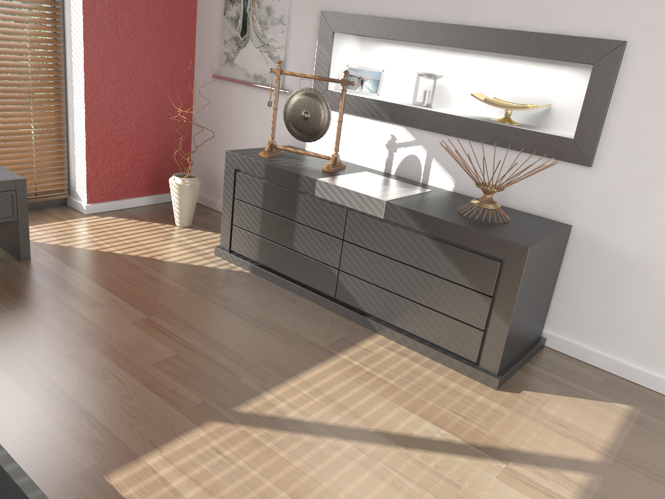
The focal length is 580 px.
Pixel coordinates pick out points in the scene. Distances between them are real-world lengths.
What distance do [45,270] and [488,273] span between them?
6.89ft

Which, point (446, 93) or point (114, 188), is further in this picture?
point (114, 188)

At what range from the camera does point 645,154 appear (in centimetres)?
233

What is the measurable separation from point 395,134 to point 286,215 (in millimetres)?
733

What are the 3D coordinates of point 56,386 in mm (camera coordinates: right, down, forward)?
(-950, 471, 1984)

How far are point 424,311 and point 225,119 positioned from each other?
2.11 meters

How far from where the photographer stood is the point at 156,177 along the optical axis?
4.00 m

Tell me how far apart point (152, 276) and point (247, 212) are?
59 cm

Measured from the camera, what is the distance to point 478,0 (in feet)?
8.65

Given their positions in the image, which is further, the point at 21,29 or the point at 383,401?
the point at 21,29

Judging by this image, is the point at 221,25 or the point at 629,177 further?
the point at 221,25

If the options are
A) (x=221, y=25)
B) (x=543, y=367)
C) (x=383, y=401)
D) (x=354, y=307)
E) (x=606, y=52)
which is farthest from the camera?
(x=221, y=25)

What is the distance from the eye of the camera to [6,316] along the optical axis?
2.38 metres

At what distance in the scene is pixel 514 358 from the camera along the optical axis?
2.44 meters

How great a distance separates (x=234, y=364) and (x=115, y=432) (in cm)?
55

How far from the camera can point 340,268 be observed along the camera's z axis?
2.73m

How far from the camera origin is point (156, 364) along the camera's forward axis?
2181 mm

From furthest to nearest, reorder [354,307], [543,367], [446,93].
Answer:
[446,93] → [354,307] → [543,367]

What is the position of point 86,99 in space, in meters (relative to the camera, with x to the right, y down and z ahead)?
(-1.47, -0.90, 3.45)

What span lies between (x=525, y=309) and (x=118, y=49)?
2800mm

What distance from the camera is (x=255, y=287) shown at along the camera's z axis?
9.67 feet

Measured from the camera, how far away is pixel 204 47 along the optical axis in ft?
12.7

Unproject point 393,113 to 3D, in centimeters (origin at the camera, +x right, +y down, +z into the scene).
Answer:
(32, -71, 301)
